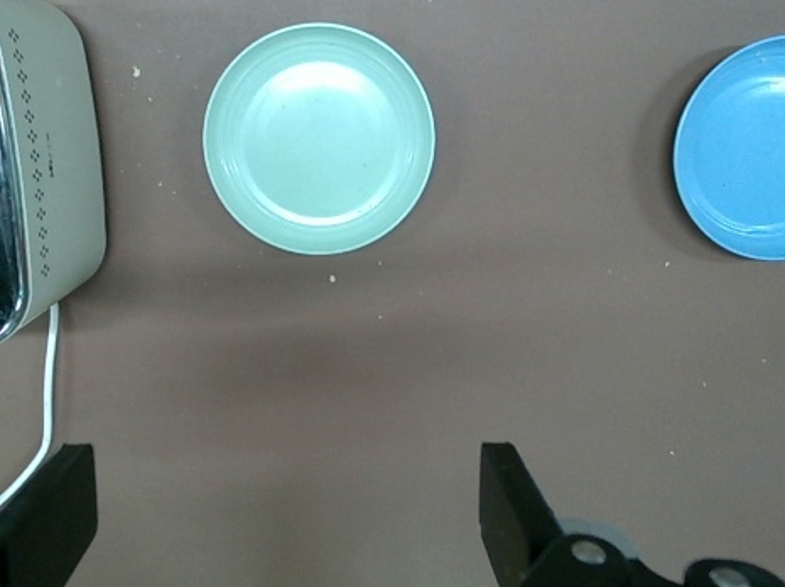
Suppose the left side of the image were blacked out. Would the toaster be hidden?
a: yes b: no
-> a
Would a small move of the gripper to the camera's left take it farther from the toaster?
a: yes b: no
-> b
